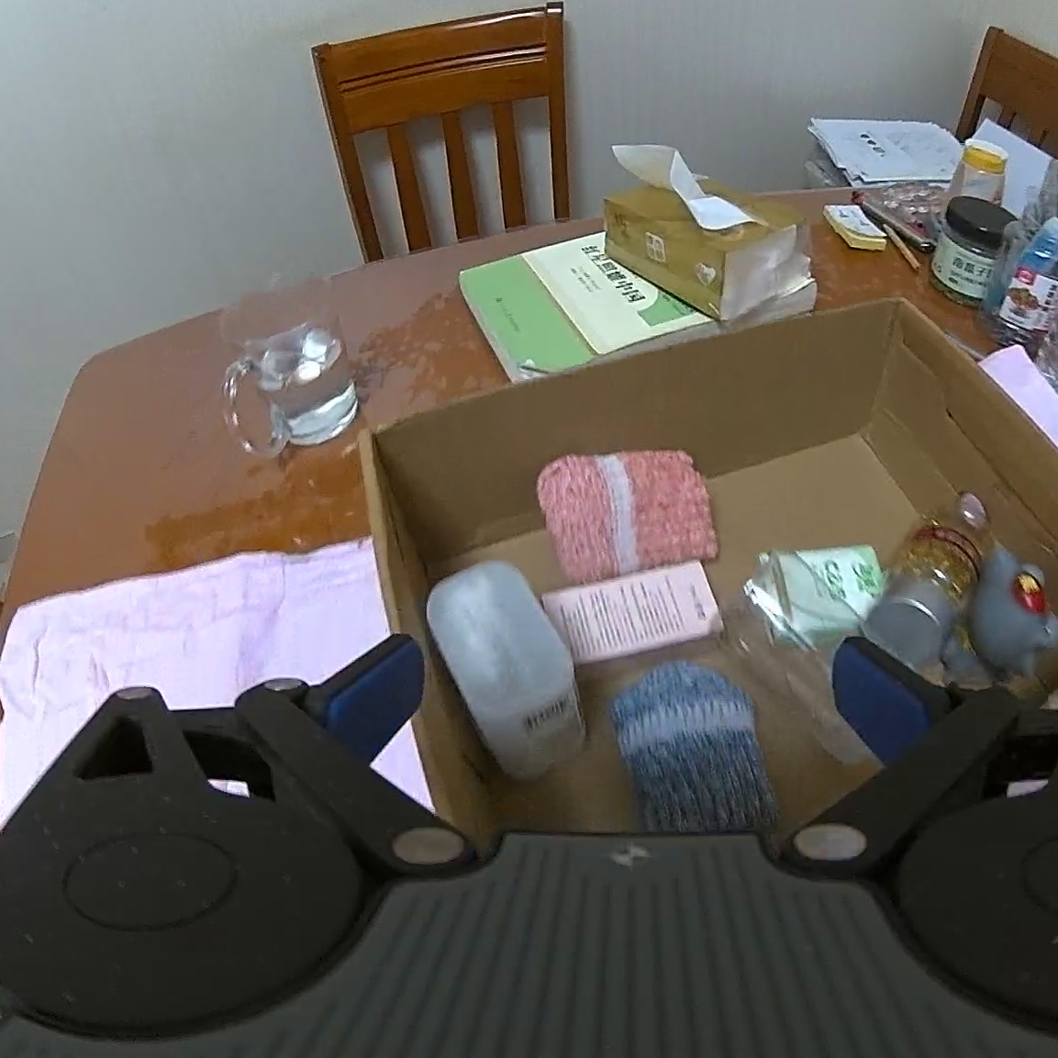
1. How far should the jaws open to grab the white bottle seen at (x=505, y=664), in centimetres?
4.2cm
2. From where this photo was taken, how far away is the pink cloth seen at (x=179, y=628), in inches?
12.7in
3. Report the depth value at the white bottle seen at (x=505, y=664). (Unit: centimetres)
23.7cm
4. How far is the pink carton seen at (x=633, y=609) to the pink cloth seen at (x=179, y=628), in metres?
0.259m
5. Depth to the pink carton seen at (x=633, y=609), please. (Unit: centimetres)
30.9cm
